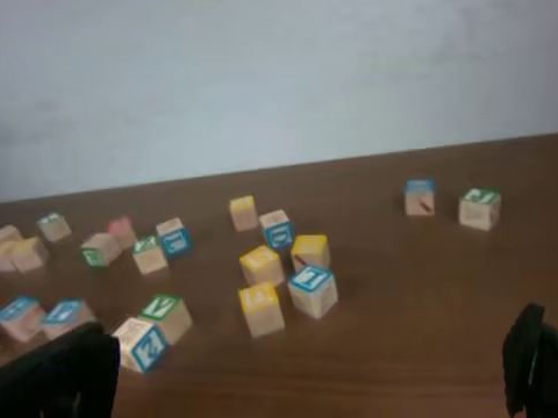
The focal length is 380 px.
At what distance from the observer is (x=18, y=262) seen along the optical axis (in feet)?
1.690

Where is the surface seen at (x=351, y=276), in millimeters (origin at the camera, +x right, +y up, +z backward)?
(72, -67, -370)

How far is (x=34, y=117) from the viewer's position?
681 millimetres

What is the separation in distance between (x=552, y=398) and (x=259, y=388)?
9.45 inches

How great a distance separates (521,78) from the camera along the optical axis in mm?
513

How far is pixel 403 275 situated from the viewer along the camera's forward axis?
35.6 cm

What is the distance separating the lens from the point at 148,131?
2.157 feet

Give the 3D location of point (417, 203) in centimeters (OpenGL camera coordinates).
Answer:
(16.3, 0.6, -43.6)

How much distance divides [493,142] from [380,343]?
419mm

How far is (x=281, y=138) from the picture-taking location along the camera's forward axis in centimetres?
62.2

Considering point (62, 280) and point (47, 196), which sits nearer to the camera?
point (62, 280)

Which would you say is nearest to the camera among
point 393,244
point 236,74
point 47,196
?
point 393,244

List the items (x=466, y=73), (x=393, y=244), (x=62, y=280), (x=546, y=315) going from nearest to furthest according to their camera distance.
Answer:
1. (x=546, y=315)
2. (x=393, y=244)
3. (x=62, y=280)
4. (x=466, y=73)

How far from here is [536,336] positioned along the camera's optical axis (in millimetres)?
80

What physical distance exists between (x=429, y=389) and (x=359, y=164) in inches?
15.45

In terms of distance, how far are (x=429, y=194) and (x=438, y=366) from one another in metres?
0.215

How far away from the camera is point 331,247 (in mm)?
419

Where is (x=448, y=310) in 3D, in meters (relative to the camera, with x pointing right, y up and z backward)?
(0.141, -0.085, -0.308)

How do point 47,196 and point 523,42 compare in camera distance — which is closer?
point 523,42

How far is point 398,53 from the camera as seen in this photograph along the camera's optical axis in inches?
20.67

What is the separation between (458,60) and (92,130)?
23.87 inches

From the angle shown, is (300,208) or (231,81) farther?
(231,81)

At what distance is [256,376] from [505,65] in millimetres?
515
